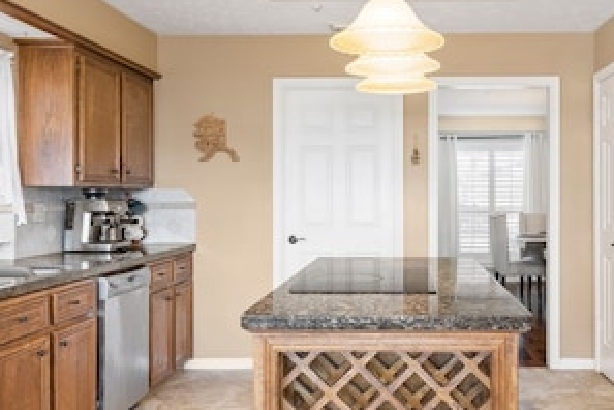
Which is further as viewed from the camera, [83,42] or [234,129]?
[234,129]

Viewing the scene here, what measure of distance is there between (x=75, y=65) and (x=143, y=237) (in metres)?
1.35

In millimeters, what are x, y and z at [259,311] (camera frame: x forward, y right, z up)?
(1935, -132, -316)

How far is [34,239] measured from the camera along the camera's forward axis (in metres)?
4.01

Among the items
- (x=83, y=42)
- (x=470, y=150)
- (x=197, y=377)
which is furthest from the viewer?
(x=470, y=150)

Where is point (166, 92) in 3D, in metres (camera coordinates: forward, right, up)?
(4.93, -1.01, 0.83)

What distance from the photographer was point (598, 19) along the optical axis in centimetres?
409

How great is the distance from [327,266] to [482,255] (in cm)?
596

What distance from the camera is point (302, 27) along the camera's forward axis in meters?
4.56

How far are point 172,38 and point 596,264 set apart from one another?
138 inches

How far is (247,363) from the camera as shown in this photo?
4.80 m

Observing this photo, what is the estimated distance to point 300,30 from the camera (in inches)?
181

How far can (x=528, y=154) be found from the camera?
8415 mm

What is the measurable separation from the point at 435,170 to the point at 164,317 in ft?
7.05

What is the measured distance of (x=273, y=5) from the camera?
4060 mm

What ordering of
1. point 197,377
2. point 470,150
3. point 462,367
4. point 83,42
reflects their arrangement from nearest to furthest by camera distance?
point 462,367, point 83,42, point 197,377, point 470,150

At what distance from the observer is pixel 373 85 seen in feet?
8.86

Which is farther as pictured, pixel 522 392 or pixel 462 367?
pixel 522 392

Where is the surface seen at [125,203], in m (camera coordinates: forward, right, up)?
(4.69, -1.24, 0.01)

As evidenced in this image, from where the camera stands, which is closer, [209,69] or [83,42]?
[83,42]

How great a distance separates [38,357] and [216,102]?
245cm

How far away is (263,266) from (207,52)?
163cm

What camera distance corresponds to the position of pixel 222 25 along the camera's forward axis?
15.1 feet
